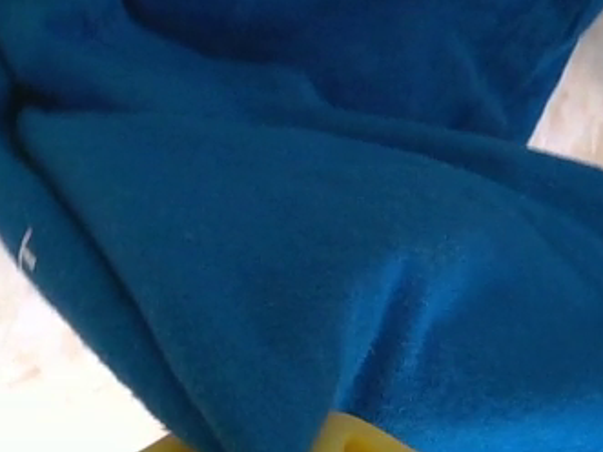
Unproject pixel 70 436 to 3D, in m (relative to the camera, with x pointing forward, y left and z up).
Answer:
(0.251, 0.081, -0.074)

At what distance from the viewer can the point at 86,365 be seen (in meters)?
0.247

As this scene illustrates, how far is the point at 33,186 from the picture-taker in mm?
141

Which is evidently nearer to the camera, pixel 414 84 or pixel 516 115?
pixel 414 84

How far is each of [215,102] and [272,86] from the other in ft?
0.111

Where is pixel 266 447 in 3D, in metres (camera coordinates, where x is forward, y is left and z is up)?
(0.082, 0.004, -0.025)

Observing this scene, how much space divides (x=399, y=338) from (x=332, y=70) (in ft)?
0.498

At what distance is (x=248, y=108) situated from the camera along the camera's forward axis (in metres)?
0.220

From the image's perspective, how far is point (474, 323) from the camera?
148 millimetres

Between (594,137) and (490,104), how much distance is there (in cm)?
12.9

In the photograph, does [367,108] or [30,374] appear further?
[367,108]

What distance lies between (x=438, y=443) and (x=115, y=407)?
0.153 meters

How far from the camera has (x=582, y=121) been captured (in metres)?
0.402

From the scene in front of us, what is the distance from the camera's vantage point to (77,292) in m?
0.114

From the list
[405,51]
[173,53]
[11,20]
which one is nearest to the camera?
[11,20]

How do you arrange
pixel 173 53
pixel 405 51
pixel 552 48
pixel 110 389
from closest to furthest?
1. pixel 173 53
2. pixel 110 389
3. pixel 405 51
4. pixel 552 48

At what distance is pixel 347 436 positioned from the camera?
0.086 m

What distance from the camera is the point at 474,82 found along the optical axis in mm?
310

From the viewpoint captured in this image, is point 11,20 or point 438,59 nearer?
point 11,20

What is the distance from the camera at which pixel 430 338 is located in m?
0.142

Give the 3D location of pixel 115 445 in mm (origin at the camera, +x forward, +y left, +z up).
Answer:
(265, 69, -81)

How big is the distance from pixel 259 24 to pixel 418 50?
77 mm

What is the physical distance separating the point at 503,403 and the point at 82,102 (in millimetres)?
125
